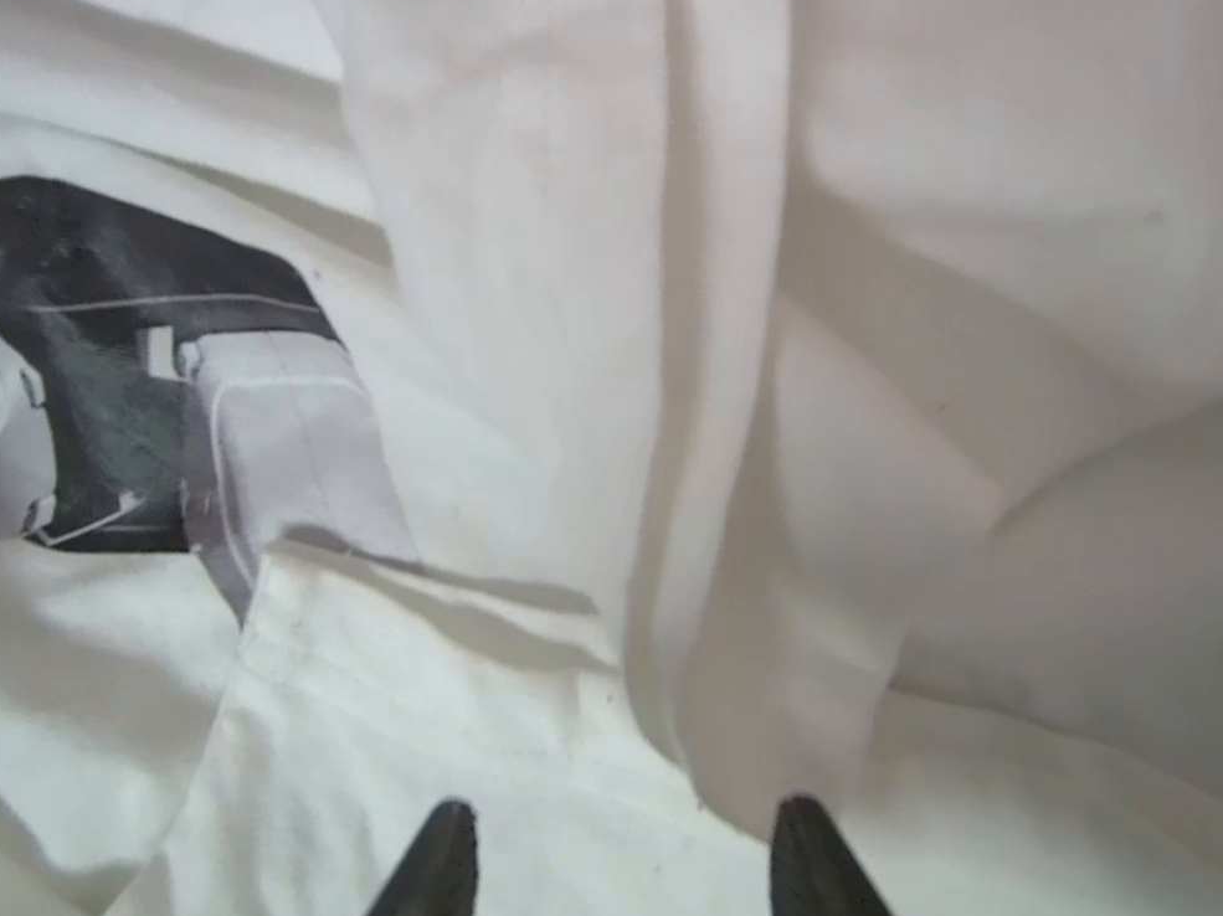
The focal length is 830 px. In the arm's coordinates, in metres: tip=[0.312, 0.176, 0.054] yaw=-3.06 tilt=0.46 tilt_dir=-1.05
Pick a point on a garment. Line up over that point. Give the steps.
Garment: at (287, 14)
Going straight down, the gripper lands at: (669, 687)
Gap right in the picture ≈ -0.065 m
Gap up in the picture ≈ 0.104 m
Picture right, in the arm's axes = (cos(yaw), sin(yaw)) = (cos(-3.06), sin(-3.06)) = (-0.997, -0.082)
Picture up, in the arm's axes = (-sin(yaw), cos(yaw)) = (0.082, -0.997)
Move = gap right × picture right + gap up × picture up = -0.065 × (-0.997, -0.082) + 0.104 × (0.082, -0.997) = (0.073, -0.098) m
Goal = tip + move = (0.312, 0.176) + (0.073, -0.098) = (0.385, 0.078) m
Length of the move = √(0.073² + (-0.098)²) = 0.122 m
Lined up already (within 0.02 m)? 0.122 ≥ 0.02, so no
